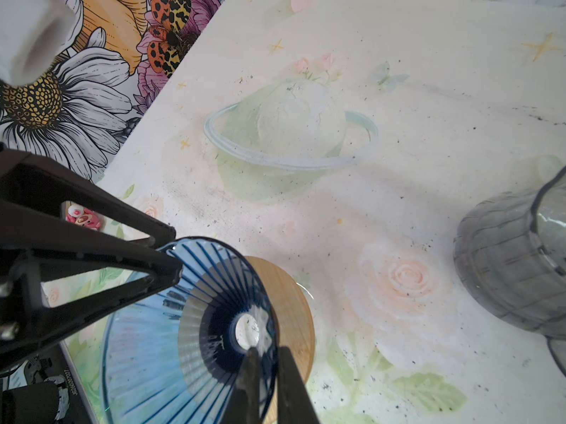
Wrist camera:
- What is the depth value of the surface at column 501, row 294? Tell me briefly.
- About 18.6 cm from the camera.
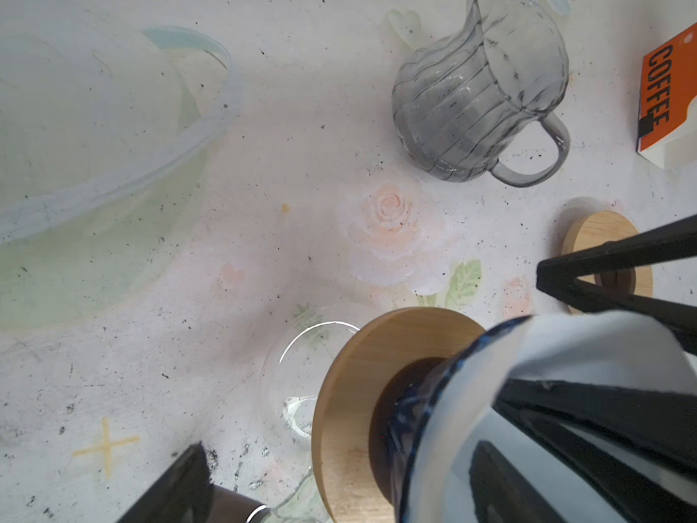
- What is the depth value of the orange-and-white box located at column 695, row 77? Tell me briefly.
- About 37.8 cm from the camera.
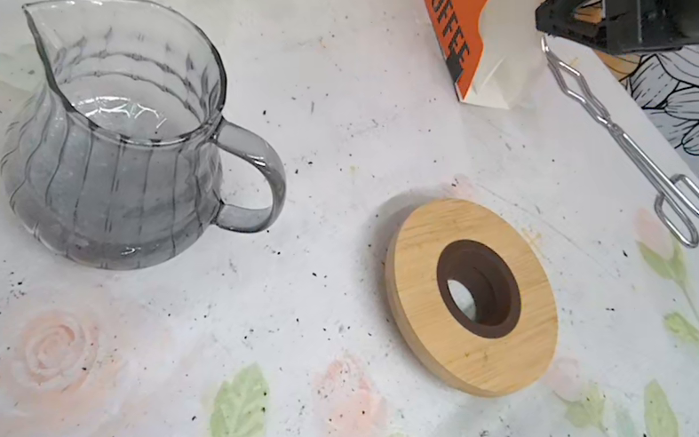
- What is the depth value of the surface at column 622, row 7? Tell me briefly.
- About 34.6 cm from the camera.
